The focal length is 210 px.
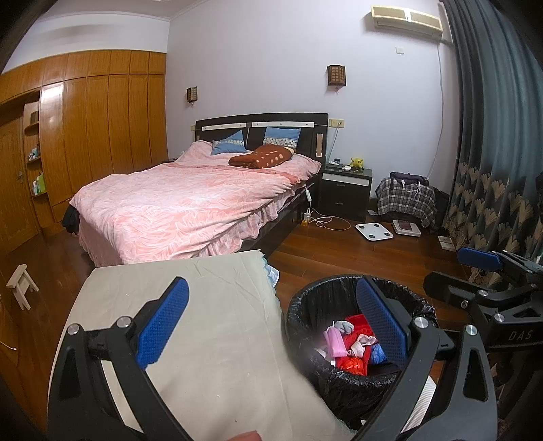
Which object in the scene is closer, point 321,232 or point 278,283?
point 278,283

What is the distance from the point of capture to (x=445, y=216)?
5.110 feet

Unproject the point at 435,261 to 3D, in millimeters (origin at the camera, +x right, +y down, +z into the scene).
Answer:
(1300, 314, 1281)

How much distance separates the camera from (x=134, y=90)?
7.494 feet

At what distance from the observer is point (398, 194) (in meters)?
1.732

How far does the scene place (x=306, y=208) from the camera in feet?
6.288

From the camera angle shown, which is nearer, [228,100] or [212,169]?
[212,169]

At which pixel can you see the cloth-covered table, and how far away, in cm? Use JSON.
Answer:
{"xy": [190, 326], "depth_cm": 37.2}

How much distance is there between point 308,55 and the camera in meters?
1.779

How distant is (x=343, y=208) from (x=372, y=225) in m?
0.332

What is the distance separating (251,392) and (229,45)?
334.5cm

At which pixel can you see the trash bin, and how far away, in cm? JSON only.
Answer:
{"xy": [342, 376], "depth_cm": 23.9}

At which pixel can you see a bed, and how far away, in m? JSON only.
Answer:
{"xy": [190, 203], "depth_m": 0.948}

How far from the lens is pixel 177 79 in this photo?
2.654 m

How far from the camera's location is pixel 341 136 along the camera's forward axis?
6.689 ft

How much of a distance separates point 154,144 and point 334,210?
10.303 ft

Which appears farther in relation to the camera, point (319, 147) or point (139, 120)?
point (139, 120)

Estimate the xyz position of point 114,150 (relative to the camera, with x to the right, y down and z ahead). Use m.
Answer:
(-2.429, -1.105, 2.365)

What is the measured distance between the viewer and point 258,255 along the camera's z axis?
2.011 ft

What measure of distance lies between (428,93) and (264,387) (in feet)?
8.375
